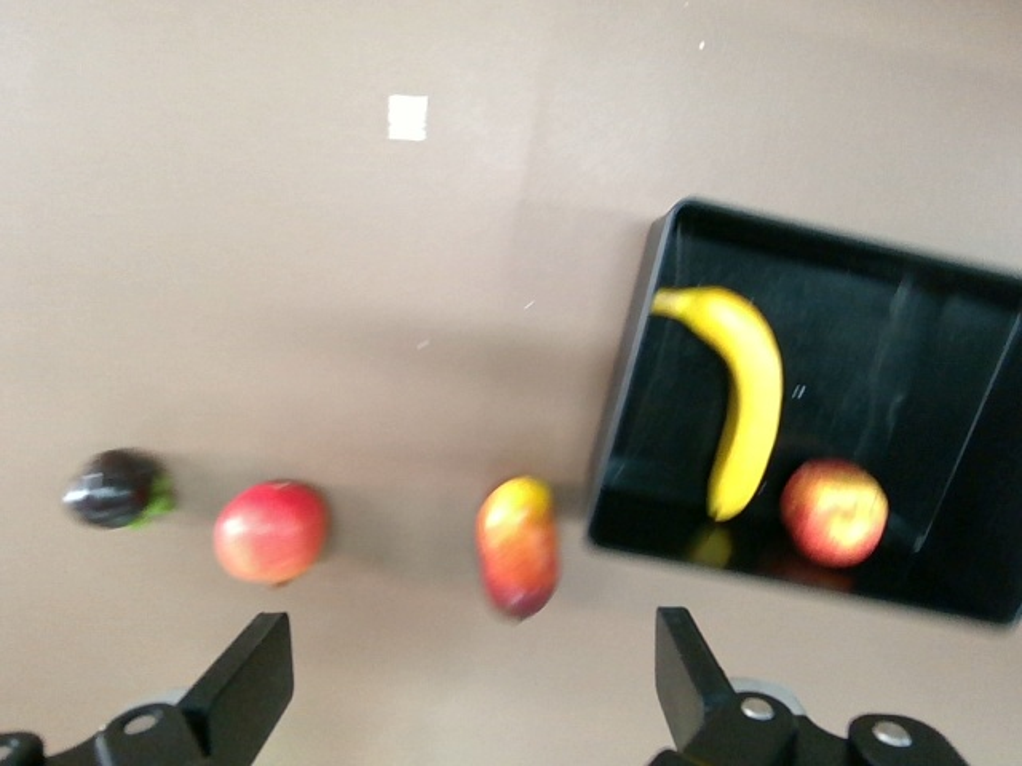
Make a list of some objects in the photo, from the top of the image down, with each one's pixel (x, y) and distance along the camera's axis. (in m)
white square paper: [408, 114], 0.447 m
yellow banana: [741, 335], 0.441 m
black tray: [904, 366], 0.490 m
purple eggplant: [118, 487], 0.472 m
red apple: [832, 509], 0.457 m
red apple: [516, 532], 0.475 m
red apple: [272, 533], 0.468 m

